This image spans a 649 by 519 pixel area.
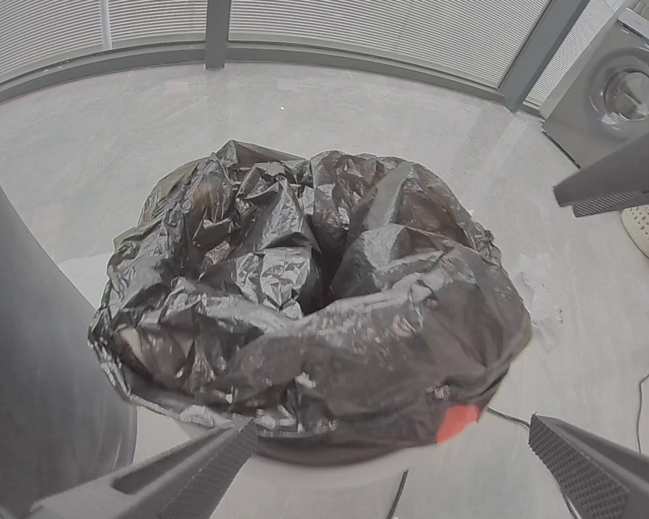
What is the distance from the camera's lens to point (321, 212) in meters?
0.20

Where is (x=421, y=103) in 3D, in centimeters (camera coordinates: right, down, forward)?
(33.4, -58.8, 95.3)

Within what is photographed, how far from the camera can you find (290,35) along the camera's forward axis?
934mm

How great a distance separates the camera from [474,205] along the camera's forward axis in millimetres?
641

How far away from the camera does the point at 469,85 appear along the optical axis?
1145mm

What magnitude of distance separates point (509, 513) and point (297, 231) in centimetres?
47.1

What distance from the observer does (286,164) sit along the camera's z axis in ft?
0.72

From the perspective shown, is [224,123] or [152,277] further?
[224,123]

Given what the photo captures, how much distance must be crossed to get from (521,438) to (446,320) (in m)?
0.43

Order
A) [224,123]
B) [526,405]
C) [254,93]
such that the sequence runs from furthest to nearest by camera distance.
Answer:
[254,93] → [224,123] → [526,405]

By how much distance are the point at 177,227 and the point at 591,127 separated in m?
1.64

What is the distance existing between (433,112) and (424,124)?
0.467ft

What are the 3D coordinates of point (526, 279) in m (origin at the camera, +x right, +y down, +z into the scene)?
(0.433, 0.040, 0.518)

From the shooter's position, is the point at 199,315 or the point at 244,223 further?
the point at 244,223

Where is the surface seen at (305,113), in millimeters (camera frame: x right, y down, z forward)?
(-63, -393, 747)

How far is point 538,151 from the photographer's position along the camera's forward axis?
0.98m

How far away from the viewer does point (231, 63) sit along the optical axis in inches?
35.26

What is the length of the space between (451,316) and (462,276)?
0.055 ft

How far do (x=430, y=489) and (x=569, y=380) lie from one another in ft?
1.19

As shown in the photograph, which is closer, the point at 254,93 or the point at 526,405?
the point at 526,405

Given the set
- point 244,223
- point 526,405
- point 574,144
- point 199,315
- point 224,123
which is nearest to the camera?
point 199,315

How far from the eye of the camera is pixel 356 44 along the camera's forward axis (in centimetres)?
100.1

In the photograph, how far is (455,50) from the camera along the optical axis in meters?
1.06
